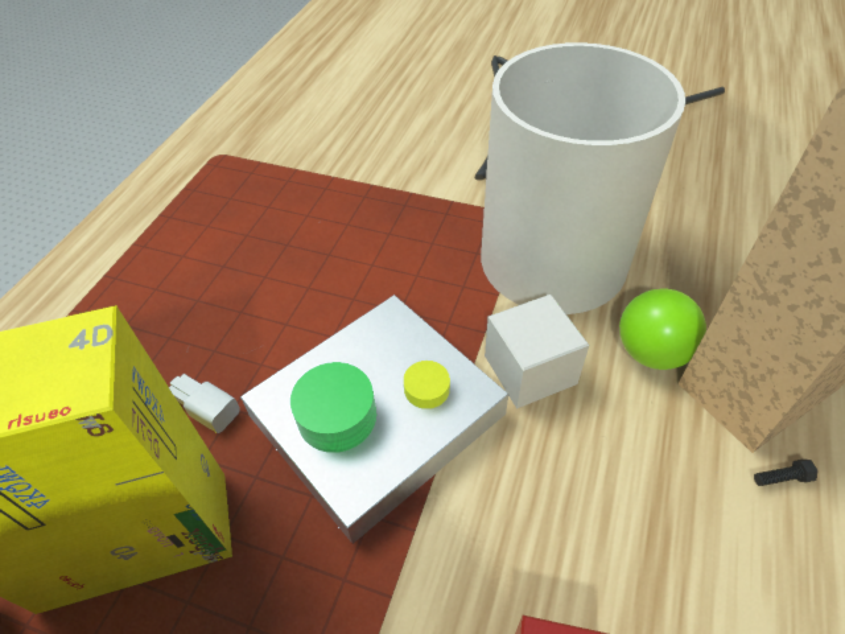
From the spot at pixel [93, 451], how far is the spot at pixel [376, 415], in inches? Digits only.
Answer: 5.1
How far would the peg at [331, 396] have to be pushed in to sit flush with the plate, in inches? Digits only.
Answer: 0.7
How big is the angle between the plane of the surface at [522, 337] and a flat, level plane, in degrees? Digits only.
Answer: 0
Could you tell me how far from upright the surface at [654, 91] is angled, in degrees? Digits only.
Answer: 0
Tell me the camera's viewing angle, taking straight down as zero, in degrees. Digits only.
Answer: 39
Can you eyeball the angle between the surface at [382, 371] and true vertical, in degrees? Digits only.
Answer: 90
